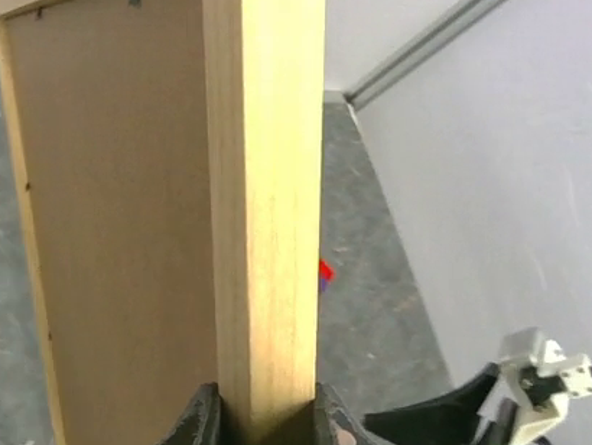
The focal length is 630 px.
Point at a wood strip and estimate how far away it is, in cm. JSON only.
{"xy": [264, 2], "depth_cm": 9.6}
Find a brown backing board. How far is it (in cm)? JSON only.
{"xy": [103, 59], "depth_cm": 19.9}
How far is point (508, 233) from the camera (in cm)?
85.7
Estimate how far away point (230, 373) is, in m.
0.125
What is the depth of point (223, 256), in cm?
11.7
